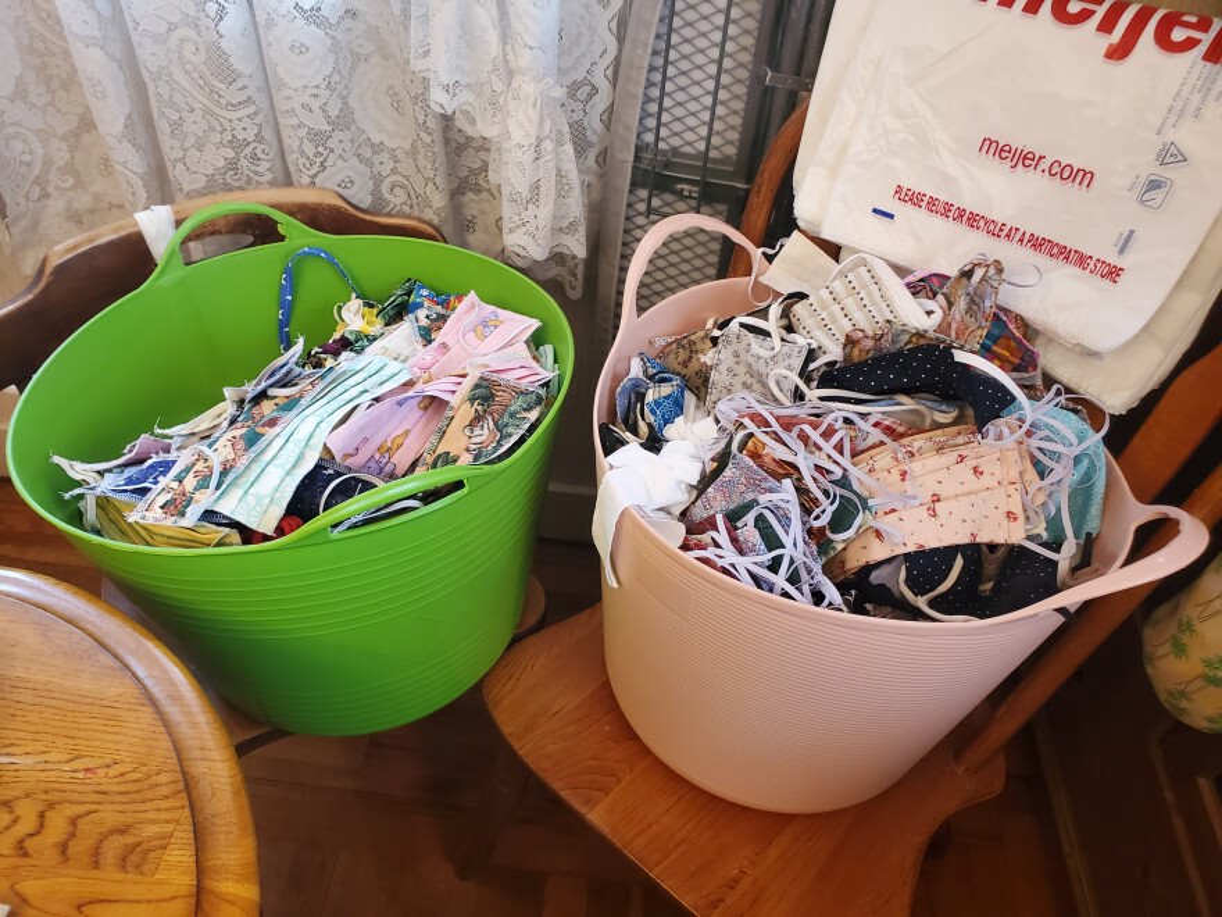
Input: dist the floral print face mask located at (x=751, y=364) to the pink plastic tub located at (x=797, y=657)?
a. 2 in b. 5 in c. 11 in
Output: c
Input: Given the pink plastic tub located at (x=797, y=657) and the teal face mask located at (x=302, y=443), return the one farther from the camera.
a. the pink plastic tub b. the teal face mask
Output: b
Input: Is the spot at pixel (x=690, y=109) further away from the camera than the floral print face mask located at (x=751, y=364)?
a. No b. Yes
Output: b
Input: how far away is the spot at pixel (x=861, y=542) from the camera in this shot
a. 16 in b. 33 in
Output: b
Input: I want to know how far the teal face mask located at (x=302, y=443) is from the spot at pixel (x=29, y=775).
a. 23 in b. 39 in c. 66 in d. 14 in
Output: d
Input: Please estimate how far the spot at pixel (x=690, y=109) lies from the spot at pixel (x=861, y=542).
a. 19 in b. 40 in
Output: a
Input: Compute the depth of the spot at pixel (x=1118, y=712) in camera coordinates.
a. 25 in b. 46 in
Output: b
